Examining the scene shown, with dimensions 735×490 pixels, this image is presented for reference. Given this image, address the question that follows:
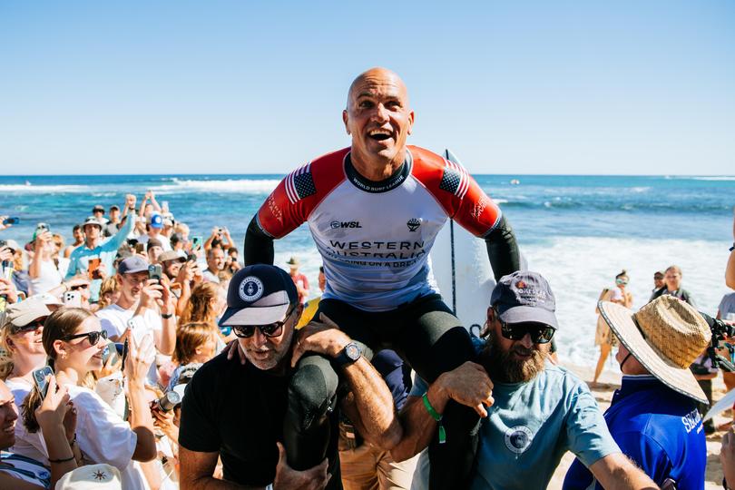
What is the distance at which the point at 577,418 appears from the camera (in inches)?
88.3

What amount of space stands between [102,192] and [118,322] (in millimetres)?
58920

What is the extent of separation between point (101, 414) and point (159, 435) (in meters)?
0.74

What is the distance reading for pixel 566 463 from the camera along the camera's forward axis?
578 centimetres

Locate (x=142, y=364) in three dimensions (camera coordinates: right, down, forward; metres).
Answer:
(-1.32, 0.70, 3.14)

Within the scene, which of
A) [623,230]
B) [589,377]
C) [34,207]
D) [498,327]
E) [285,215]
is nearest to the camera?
[498,327]

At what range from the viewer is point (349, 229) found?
277 cm

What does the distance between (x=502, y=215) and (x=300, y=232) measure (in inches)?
891

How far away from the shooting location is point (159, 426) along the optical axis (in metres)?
3.57

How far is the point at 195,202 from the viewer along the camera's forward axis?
149 ft

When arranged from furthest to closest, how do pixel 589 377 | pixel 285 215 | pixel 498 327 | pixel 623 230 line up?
1. pixel 623 230
2. pixel 589 377
3. pixel 285 215
4. pixel 498 327

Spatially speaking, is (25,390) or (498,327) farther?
(25,390)

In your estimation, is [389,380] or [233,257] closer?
[389,380]

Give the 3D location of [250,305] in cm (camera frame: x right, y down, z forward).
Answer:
(-53, 27, 242)

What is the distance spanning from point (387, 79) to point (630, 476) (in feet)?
6.64

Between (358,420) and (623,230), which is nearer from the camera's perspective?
(358,420)

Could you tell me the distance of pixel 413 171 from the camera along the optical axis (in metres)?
2.79

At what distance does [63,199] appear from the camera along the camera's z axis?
4975 cm

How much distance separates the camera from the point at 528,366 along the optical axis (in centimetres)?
235

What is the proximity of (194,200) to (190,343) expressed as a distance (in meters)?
44.8

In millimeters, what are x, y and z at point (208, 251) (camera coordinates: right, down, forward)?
(-2763, 118, 9297)

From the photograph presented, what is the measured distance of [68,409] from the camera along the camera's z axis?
2766 mm

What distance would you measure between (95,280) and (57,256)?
2690mm
